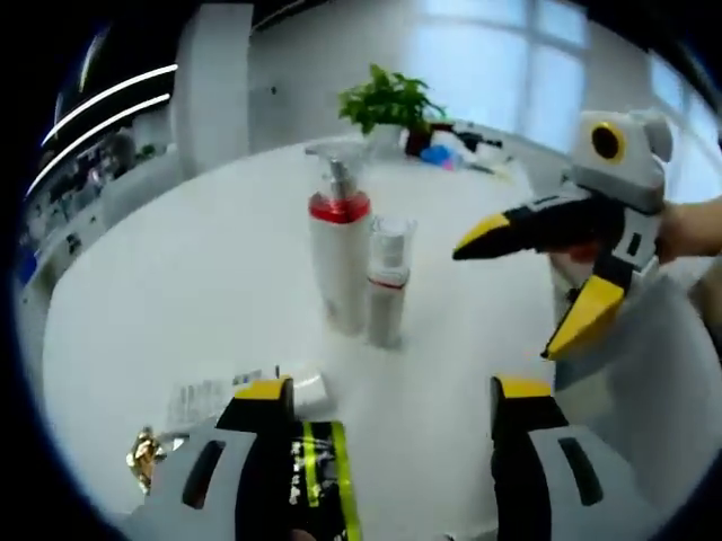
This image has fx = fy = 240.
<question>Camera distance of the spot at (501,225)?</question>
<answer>Roughly 14.3cm.</answer>
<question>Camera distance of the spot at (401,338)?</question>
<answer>Roughly 23.1cm.</answer>
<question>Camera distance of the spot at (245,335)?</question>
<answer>Roughly 21.5cm.</answer>
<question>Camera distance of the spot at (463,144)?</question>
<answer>Roughly 76.9cm.</answer>
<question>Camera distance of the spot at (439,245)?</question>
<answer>Roughly 36.7cm.</answer>
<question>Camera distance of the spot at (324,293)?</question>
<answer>Roughly 20.5cm.</answer>
